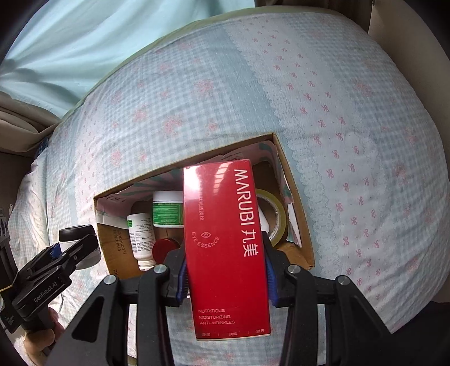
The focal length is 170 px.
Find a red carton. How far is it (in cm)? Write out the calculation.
Location: (222, 230)
Opposite edges: (185, 254), (263, 246)
Size in the image = sqrt((263 - 185)^2 + (254 - 246)^2) = 78 px
Real size: about 3.8 cm
Distance = focal length * real size / size in the image = 170 * 3.8 / 78 = 8.3 cm
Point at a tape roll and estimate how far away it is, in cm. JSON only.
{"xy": [277, 231], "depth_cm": 23.2}
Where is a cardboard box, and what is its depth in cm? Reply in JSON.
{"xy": [113, 239], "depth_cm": 26.1}
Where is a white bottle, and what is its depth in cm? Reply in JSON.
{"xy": [143, 240], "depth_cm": 27.2}
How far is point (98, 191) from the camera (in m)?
0.366
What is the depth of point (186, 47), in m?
0.340
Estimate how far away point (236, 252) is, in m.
0.078
